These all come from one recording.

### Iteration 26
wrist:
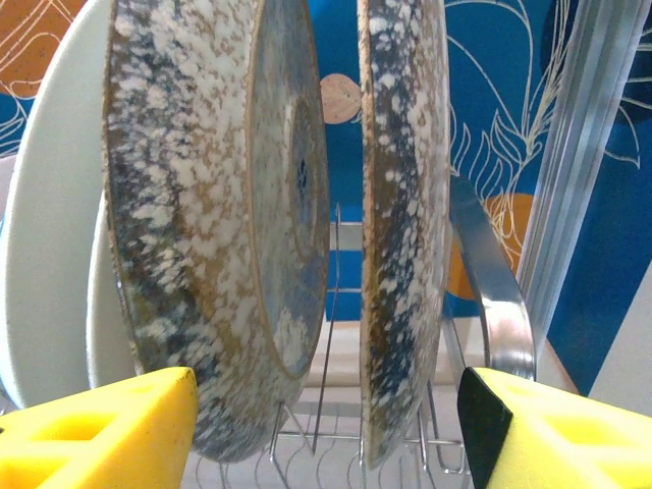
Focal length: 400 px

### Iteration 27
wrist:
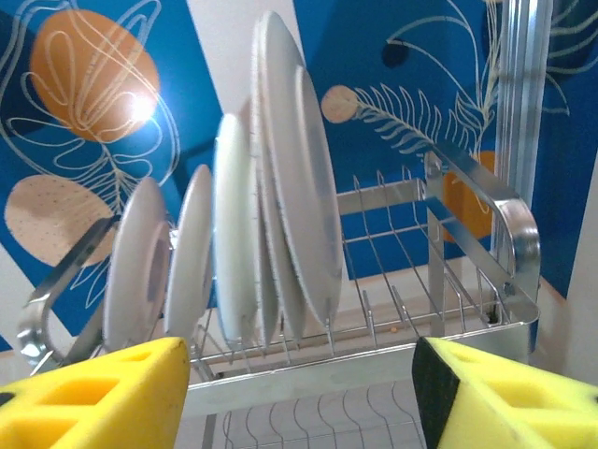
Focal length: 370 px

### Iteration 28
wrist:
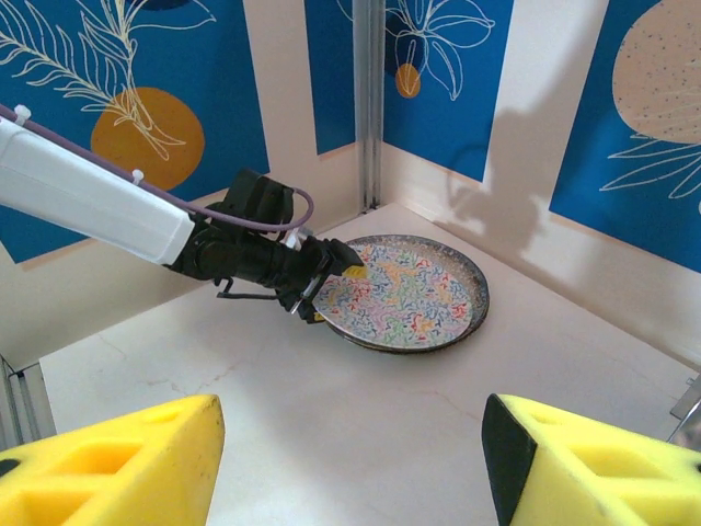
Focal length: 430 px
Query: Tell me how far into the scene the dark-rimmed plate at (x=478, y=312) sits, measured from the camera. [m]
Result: About 0.626 m
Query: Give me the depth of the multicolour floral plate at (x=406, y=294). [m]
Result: About 0.667 m
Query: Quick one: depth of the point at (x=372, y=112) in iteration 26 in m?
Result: About 0.084 m
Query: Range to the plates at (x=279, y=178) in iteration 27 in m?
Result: About 0.195 m
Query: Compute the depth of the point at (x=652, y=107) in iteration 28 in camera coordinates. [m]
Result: About 0.502 m
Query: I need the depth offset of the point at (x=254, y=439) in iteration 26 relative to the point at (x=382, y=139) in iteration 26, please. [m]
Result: About 0.054 m
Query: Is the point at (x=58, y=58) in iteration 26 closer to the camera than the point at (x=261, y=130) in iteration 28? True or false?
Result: True
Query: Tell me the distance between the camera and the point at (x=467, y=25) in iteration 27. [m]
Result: About 0.459 m
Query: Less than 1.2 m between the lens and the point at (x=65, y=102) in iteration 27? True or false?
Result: True
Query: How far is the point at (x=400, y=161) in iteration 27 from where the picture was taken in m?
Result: About 0.548 m
